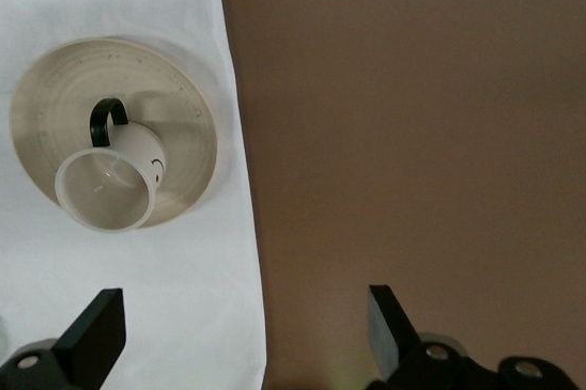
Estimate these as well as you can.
### Tell the distance of the fingers tips to the cup.
37.4 centimeters

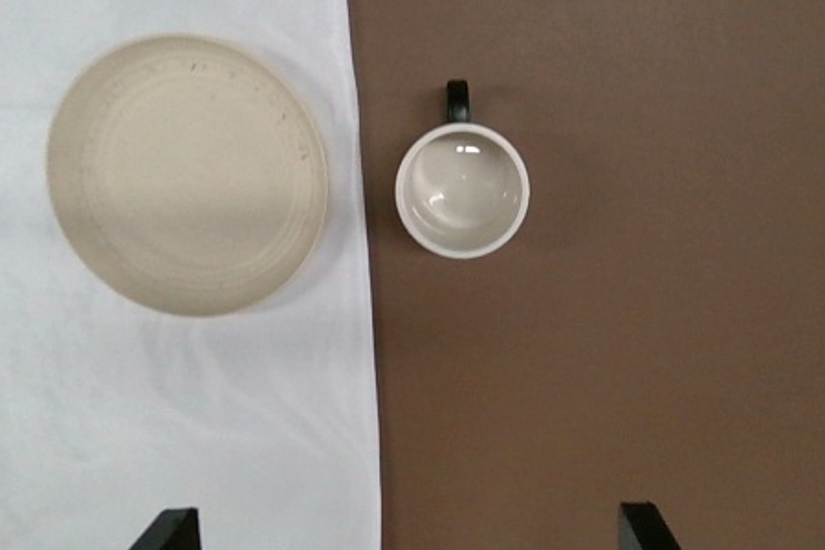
### Tell the distance of the fingers tips to the cup at x=462, y=182.
43.0 centimeters

